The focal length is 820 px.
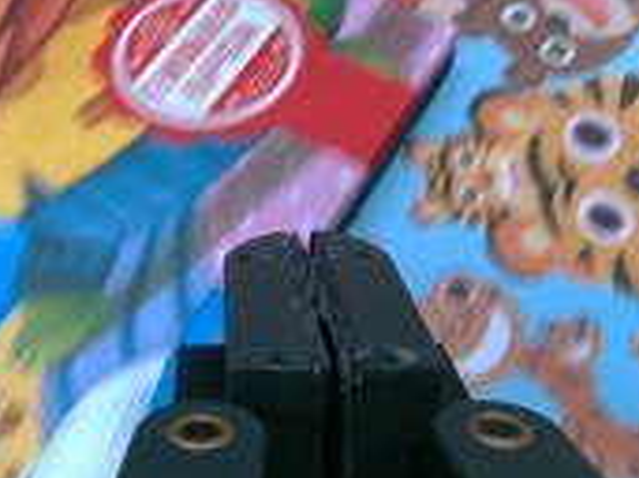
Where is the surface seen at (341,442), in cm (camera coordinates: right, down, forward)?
(0.2, 1.8, 7.3)

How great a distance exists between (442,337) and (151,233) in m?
0.04

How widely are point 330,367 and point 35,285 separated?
0.05 metres

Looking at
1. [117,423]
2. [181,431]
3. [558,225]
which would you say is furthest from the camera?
[558,225]

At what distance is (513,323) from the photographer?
4.62 inches

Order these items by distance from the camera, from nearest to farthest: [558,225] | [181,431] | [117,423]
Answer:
1. [181,431]
2. [117,423]
3. [558,225]

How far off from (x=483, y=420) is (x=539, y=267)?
0.183 feet

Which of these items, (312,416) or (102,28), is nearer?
(312,416)

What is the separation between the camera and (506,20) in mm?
148

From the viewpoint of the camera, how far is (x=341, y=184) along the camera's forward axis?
0.400ft

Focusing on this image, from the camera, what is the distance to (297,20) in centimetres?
13.8

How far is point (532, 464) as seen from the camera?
0.211 ft

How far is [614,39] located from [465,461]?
0.341 feet

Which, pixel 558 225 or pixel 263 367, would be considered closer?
pixel 263 367

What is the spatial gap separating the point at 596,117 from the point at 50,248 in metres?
0.09

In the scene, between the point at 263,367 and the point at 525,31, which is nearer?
the point at 263,367

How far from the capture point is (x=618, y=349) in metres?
0.12

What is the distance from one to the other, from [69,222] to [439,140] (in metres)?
0.06

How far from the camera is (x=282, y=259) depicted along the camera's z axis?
92 millimetres

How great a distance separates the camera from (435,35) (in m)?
0.14

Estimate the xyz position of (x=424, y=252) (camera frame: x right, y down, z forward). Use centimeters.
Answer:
(1.5, 0.2, 12.3)

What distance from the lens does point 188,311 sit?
109mm

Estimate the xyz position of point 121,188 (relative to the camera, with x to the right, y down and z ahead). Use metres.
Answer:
(-0.030, -0.008, 0.119)
